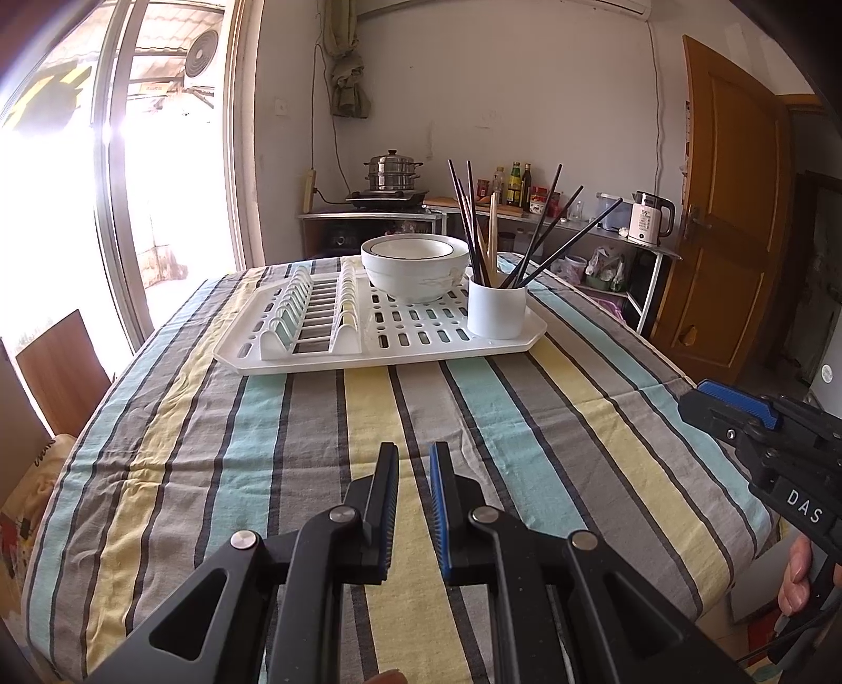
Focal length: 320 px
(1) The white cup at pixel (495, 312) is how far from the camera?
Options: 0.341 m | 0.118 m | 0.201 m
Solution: 0.341 m
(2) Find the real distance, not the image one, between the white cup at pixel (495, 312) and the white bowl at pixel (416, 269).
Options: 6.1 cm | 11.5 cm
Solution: 11.5 cm
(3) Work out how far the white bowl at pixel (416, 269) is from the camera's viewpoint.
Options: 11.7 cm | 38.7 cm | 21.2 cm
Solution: 38.7 cm
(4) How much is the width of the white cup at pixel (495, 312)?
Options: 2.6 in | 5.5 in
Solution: 2.6 in
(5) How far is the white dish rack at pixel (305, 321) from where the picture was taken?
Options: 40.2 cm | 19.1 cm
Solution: 40.2 cm
